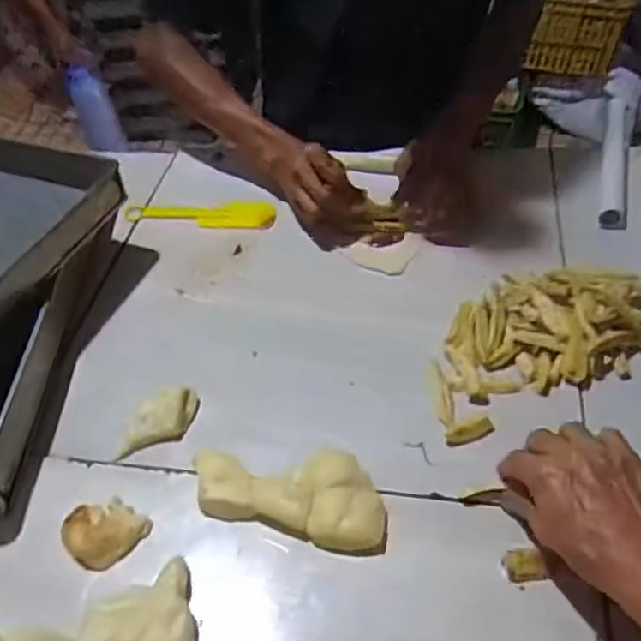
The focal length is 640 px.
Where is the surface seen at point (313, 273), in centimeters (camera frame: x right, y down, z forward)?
(-0.8, -5.2, 71.8)

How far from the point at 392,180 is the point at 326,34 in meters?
0.27

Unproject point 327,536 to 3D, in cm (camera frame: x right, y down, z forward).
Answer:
(0.6, 16.4, 49.1)

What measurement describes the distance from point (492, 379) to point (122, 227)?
49.5 cm

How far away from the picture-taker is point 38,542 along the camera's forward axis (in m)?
0.52

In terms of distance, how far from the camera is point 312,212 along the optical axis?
717 mm

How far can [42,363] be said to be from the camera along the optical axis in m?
0.62

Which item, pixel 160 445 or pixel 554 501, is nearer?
pixel 554 501

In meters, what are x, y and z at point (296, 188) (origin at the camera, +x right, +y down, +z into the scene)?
(-0.028, -0.149, 0.727)

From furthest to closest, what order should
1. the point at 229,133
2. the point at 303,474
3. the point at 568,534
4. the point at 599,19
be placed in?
the point at 599,19 → the point at 229,133 → the point at 303,474 → the point at 568,534

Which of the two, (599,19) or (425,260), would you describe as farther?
(599,19)

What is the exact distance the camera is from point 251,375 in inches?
24.57

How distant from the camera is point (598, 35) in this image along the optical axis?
7.103 ft

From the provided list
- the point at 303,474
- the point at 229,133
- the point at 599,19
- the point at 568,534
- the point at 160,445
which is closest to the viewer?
the point at 568,534

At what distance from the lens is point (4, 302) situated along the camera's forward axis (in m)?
0.59

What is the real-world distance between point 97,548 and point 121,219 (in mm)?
447

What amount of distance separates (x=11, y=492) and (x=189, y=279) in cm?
28.4

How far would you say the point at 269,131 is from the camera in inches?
30.89

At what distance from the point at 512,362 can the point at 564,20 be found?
1993mm

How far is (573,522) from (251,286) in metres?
0.42

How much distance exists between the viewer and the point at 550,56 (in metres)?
2.24

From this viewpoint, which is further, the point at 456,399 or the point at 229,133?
the point at 229,133

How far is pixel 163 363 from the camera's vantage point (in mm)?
626
